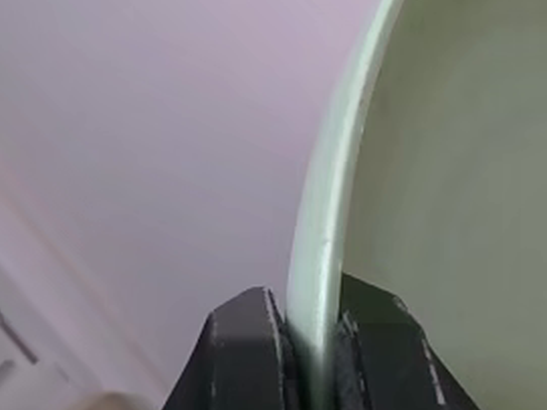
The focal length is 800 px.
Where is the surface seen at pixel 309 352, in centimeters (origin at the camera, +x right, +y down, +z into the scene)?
(0.4, 1.5, 7.9)

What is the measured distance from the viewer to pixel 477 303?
127mm

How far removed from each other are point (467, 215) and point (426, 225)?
11 millimetres

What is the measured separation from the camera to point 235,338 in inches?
2.94

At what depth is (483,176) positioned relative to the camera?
5.39 inches

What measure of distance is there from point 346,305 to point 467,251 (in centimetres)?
5.4

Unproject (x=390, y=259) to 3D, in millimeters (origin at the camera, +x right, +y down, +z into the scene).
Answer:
(17, 8, 117)

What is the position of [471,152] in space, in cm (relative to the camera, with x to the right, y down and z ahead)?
(3.3, -0.9, 13.7)

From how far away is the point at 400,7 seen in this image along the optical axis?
100mm

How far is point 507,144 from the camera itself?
0.144 meters

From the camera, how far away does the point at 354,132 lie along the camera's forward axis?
8.7 centimetres

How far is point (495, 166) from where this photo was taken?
0.140m

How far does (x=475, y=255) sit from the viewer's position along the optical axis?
13.0cm

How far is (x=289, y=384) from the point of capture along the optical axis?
0.072 metres
